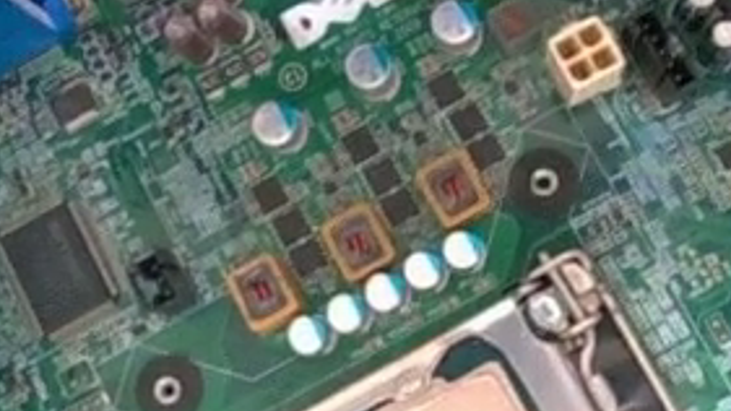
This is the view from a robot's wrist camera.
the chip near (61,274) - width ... 1.6 cm
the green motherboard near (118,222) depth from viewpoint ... 18.6 cm
